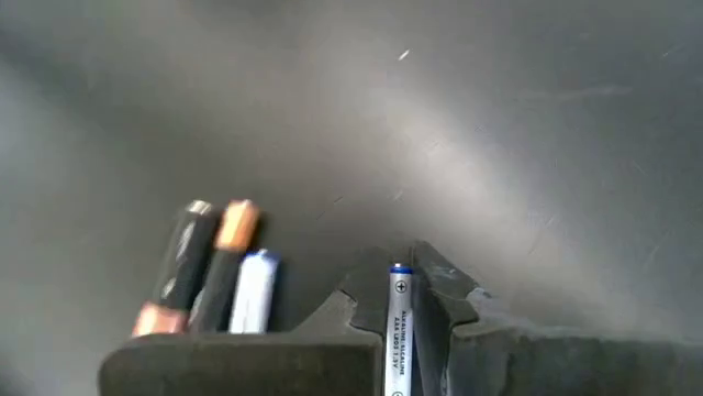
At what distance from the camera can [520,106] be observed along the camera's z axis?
115 mm

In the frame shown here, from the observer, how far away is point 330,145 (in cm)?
11.5

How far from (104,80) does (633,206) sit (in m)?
0.178

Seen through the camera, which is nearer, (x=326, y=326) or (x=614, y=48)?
(x=326, y=326)

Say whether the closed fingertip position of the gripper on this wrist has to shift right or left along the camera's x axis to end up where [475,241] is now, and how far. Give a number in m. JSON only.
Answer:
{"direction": "right", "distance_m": 0.025}

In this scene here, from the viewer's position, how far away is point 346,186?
112mm

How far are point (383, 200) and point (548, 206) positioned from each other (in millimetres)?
50

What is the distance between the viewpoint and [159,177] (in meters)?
0.115

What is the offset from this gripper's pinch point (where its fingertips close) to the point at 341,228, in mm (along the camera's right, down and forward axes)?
(-15, -10, 0)

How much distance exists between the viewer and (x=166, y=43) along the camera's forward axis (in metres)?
0.126

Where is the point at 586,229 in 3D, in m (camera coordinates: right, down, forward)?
(0.069, 0.009, 0.106)

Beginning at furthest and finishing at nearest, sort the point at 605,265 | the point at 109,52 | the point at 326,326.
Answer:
the point at 109,52
the point at 605,265
the point at 326,326

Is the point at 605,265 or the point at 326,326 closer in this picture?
the point at 326,326

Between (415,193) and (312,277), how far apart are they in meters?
0.041

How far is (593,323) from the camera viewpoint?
0.328 ft

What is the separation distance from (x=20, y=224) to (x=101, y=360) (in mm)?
116

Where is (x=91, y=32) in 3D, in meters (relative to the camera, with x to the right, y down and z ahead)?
(-0.096, -0.061, 0.129)

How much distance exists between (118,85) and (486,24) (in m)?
0.130

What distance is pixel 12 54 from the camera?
0.128 m

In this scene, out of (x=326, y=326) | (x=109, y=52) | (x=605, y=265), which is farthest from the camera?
(x=109, y=52)

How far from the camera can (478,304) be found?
68 millimetres

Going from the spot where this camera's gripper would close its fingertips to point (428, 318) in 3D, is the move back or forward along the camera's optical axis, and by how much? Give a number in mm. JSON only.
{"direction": "back", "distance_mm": 31}

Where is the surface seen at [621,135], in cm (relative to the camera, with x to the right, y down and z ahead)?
(8.4, -2.0, 11.1)

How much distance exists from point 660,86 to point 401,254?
0.100 meters

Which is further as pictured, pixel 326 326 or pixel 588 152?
pixel 588 152

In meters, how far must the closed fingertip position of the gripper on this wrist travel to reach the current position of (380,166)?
0.029

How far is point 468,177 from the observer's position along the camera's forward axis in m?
0.111
